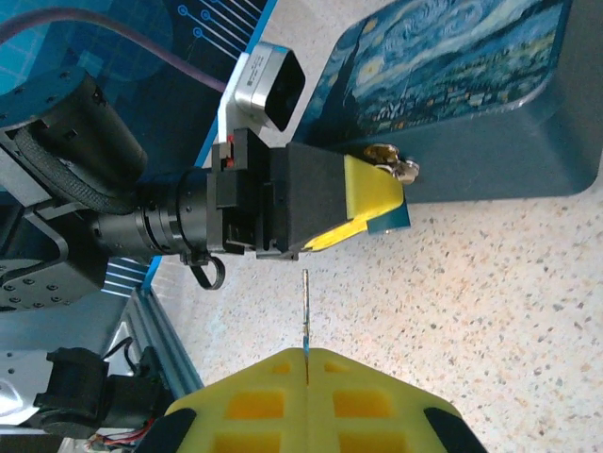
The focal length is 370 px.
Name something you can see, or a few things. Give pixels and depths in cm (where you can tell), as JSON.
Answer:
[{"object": "padlock", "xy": [394, 165], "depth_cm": 20.9}, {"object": "key", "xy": [305, 311]}]

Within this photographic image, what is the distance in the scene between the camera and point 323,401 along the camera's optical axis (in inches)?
2.60

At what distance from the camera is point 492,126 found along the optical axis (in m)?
0.159

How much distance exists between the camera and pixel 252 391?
7.2 centimetres

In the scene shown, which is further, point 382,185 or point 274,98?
point 274,98

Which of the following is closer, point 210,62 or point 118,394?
point 118,394

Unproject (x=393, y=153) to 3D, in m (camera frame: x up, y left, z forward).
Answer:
(0.042, -0.050, 0.202)

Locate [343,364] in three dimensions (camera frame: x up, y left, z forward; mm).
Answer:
(-29, -9, 81)

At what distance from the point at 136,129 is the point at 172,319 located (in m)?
0.374

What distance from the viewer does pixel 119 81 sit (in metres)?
0.663

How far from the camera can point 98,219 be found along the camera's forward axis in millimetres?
231

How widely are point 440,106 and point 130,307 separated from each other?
0.726m

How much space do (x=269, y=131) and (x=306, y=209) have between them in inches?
13.59

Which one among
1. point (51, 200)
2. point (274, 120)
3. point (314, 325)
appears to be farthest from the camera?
point (314, 325)

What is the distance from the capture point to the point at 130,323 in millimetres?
700

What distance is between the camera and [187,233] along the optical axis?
0.224m

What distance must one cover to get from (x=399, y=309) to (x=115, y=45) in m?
0.675

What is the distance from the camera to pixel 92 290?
0.241m
